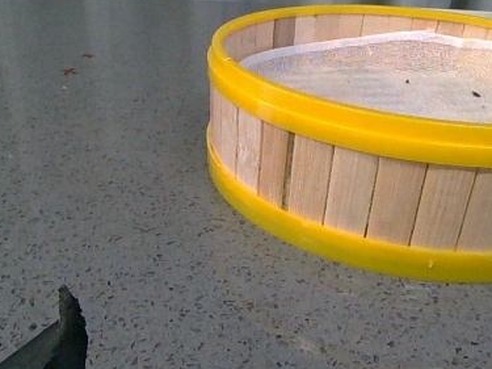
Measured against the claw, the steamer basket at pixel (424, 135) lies right.
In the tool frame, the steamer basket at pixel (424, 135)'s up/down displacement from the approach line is 3 millimeters up.
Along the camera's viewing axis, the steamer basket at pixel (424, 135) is 186 millimeters out.
